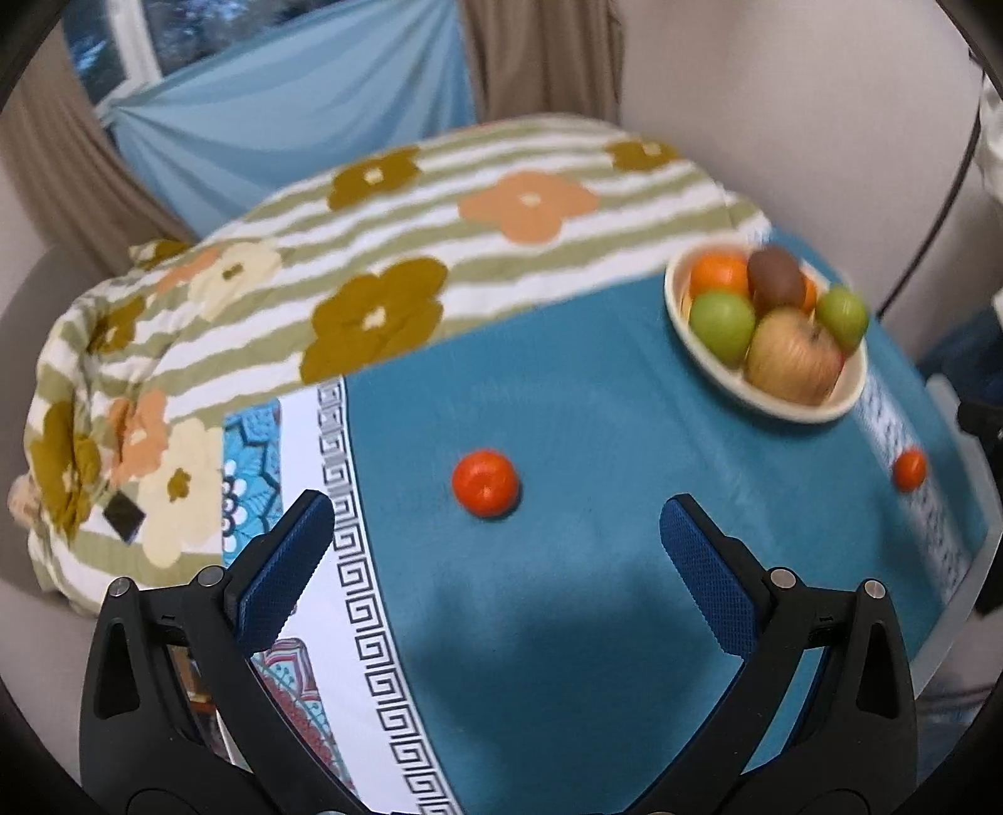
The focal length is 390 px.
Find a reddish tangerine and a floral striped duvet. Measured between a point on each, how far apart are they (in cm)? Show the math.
Reddish tangerine: at (486, 482), depth: about 20.9 cm
Floral striped duvet: at (377, 259), depth: about 68.0 cm
Gap across the image: about 36.6 cm
Depth gap = 68.0 - 20.9 = 47.1 cm
Total distance = sqrt(gap across the image^2 + depth gap^2) = sqrt(36.6^2 + 47.1^2) = 59.6 cm
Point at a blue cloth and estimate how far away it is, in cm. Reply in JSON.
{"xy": [353, 80], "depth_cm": 94.6}
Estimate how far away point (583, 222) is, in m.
0.694
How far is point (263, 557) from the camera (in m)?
0.069
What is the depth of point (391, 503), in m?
0.237
